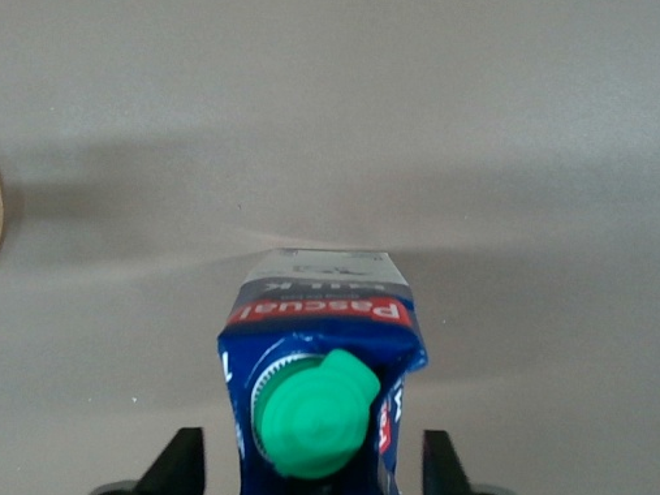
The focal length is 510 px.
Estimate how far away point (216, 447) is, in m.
0.35
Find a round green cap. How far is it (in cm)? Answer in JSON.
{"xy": [311, 404], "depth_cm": 13.3}
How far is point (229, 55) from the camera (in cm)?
30.0
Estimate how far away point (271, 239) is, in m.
0.32
